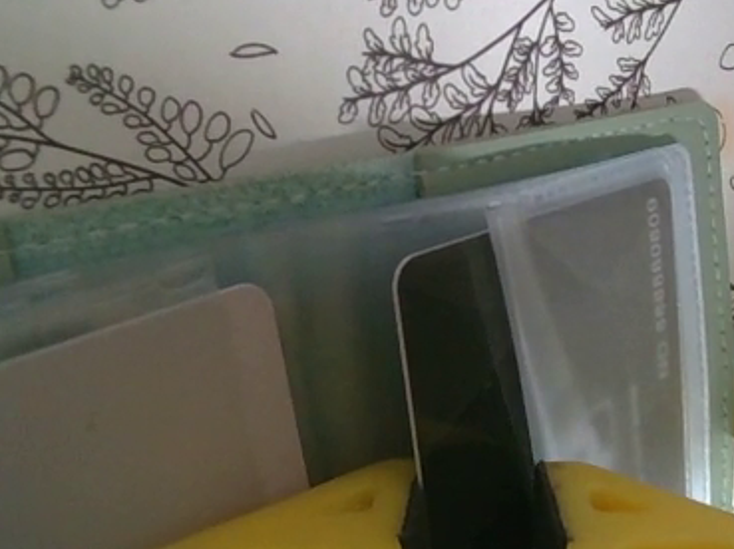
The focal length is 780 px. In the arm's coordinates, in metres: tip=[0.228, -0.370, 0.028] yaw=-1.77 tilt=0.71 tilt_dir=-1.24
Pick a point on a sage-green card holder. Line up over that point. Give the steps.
Sage-green card holder: at (313, 231)
Spot straight below the gripper: (487, 495)
Offset right in the image ≈ -0.017 m
Offset up in the image ≈ 0.033 m
Image right, in the arm's axes = (cos(yaw), sin(yaw)) = (cos(-1.77), sin(-1.77)) = (-0.198, -0.980)
Image up, in the arm's axes = (-sin(yaw), cos(yaw)) = (0.980, -0.198)
Move = offset right * image right + offset up * image up = -0.017 * (-0.198, -0.980) + 0.033 * (0.980, -0.198) = (0.036, 0.010) m
Target = tip + move = (0.228, -0.370) + (0.036, 0.010) = (0.264, -0.360) m
Distance to move = sqrt(0.036^2 + 0.010^2) = 0.037 m
Lined up already (within 0.02 m)? 0.037 >= 0.02, so no
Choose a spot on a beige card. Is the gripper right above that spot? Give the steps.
Beige card: at (8, 480)
Spot straight below the gripper: (487, 495)
Offset right in the image ≈ -0.049 m
Offset up in the image ≈ 0.016 m
Image right, in the arm's axes = (cos(yaw), sin(yaw)) = (cos(-1.77), sin(-1.77)) = (-0.198, -0.980)
Image up, in the arm's axes = (-sin(yaw), cos(yaw)) = (0.980, -0.198)
Move = offset right * image right + offset up * image up = -0.049 * (-0.198, -0.980) + 0.016 * (0.980, -0.198) = (0.025, 0.045) m
Target = tip + move = (0.228, -0.370) + (0.025, 0.045) = (0.253, -0.325) m
Distance to move = sqrt(0.025^2 + 0.045^2) = 0.051 m
Lined up (within 0.02 m)? 0.051 >= 0.02, so no
